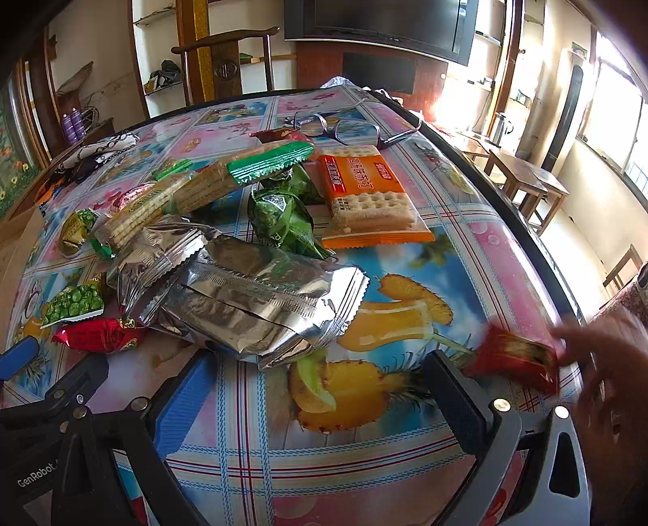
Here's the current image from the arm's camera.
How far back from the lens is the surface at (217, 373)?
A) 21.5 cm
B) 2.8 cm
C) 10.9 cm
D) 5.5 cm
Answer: C) 10.9 cm
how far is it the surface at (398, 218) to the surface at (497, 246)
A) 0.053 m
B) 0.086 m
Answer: B) 0.086 m
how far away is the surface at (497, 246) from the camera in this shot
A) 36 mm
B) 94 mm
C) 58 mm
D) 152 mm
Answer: D) 152 mm
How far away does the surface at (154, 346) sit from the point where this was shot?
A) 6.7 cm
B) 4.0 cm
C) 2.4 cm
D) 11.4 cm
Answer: D) 11.4 cm
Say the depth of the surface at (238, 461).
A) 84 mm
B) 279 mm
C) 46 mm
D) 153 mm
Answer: A) 84 mm
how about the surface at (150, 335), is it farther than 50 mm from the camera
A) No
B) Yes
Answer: B) Yes
